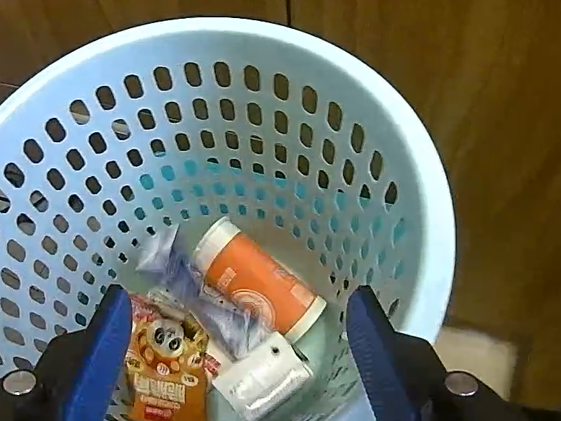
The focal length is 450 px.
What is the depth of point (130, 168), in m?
0.34
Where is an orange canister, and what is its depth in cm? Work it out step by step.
Location: (234, 266)
Endpoints: (202, 238), (308, 328)
Size in the image = √((308 − 202)² + (328 − 238)²) = 139 px
True size ≈ 11.5 cm
Distance from the camera = focal length × true size / size in the image = 450 × 11.5 / 139 = 37.2 cm
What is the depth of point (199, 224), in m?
0.42
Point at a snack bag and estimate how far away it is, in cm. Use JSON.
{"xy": [165, 350], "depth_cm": 32.4}
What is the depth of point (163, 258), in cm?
38.6
